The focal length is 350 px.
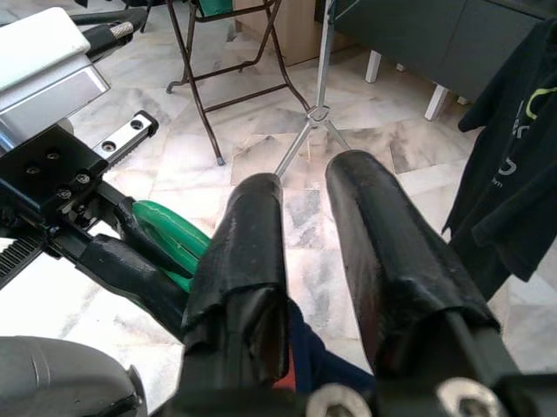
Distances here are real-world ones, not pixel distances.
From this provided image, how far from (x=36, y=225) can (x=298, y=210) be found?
1.020m

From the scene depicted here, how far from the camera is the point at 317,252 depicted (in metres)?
1.060

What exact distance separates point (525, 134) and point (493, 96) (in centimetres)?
20.3

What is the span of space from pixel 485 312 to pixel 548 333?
110.2cm

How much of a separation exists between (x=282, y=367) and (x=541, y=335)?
3.638 ft

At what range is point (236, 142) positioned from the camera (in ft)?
4.537

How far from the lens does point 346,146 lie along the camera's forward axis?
4.000ft

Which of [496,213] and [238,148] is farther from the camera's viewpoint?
[238,148]

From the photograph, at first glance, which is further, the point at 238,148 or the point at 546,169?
the point at 238,148

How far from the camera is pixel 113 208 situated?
0.163 m

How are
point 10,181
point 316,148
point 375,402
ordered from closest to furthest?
point 375,402, point 10,181, point 316,148

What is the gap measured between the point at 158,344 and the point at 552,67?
1000 millimetres

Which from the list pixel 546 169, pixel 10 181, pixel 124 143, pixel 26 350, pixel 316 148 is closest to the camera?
pixel 10 181

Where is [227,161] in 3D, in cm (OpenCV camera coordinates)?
(-19.4, -16.4, 131.6)

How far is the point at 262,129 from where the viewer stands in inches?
56.70

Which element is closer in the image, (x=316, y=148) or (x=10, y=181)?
(x=10, y=181)

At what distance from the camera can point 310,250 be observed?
106.2 centimetres

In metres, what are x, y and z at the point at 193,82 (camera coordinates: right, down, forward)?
(-0.322, -0.461, 1.310)

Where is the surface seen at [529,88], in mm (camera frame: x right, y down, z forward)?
(411, -192, 572)

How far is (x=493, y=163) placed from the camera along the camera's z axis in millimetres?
685

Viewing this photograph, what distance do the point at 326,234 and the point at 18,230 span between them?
0.983 m

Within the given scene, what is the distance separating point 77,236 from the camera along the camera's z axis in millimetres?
154

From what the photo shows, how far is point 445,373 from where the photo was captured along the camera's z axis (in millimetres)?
73
